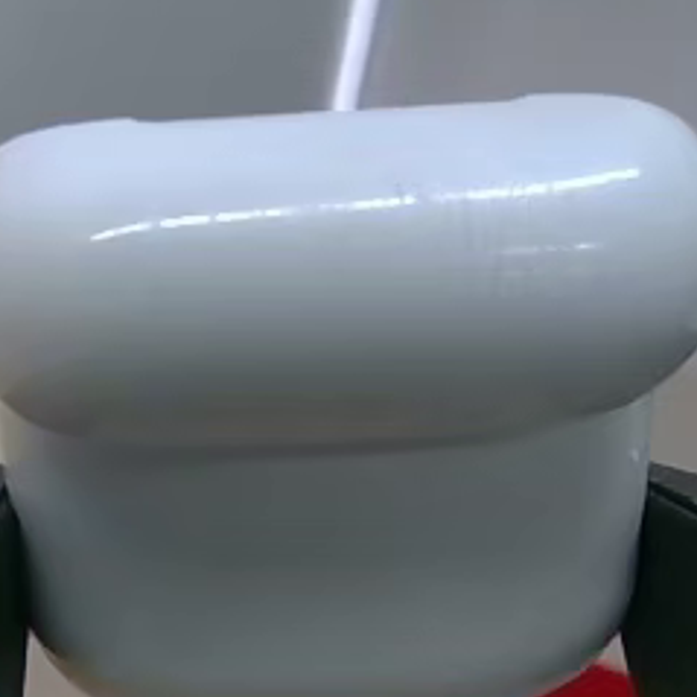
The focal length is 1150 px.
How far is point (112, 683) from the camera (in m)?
0.093
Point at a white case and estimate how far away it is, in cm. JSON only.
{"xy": [339, 395], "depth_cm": 7.5}
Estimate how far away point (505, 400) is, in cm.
7.6
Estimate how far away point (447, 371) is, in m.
0.074
